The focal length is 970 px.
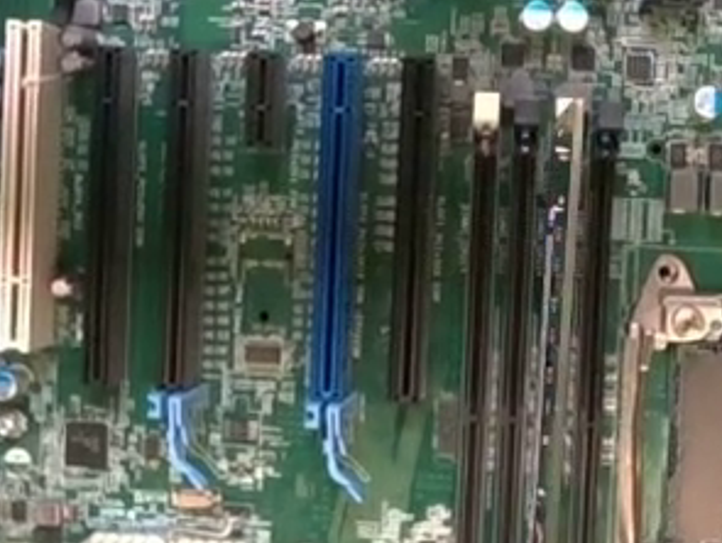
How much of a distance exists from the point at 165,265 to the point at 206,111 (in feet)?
0.138

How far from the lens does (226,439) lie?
0.270 meters

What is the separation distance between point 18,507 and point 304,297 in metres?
0.099

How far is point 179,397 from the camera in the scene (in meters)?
0.254

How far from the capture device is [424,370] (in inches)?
10.10

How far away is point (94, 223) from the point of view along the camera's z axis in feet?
0.851

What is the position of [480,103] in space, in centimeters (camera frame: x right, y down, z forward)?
(3.0, -4.2, 23.6)

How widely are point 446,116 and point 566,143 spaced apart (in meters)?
0.033

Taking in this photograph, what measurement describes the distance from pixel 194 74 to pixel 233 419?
0.305ft

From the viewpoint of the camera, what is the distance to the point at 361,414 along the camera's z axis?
0.264 metres

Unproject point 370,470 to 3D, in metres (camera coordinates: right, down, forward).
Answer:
(0.003, 0.054, 0.265)

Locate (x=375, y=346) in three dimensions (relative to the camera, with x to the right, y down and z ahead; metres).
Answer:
(0.004, 0.020, 0.262)

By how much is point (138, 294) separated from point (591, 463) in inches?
5.10

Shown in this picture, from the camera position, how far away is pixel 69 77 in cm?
26.5

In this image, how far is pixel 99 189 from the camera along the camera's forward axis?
10.19 inches

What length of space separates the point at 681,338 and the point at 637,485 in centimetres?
3.9

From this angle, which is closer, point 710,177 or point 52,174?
point 710,177

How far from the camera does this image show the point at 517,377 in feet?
0.836

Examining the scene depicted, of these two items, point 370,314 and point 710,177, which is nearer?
point 710,177

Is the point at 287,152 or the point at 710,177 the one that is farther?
the point at 287,152

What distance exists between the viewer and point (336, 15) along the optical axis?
0.846 ft
